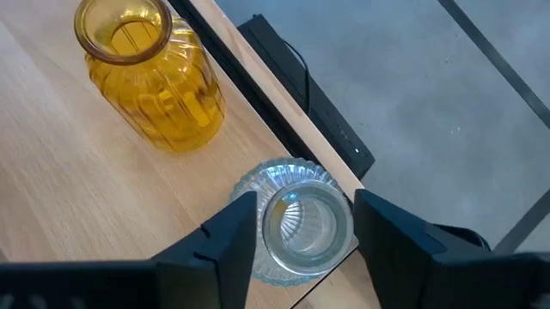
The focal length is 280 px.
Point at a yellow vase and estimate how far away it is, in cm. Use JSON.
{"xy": [151, 74], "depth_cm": 11.8}
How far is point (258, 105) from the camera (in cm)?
25.0
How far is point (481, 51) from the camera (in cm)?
132.5
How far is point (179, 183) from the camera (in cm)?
20.6
